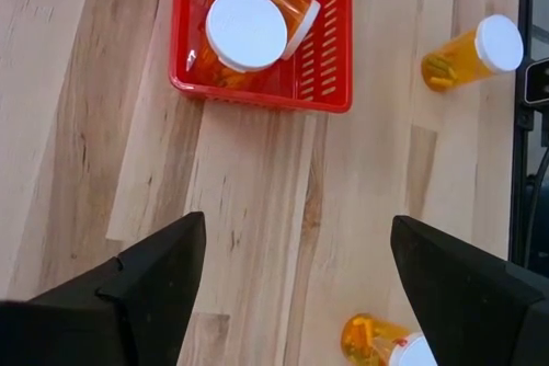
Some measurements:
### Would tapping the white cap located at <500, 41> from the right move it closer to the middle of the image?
yes

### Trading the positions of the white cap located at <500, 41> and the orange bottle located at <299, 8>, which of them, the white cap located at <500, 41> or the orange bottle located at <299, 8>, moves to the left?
the white cap

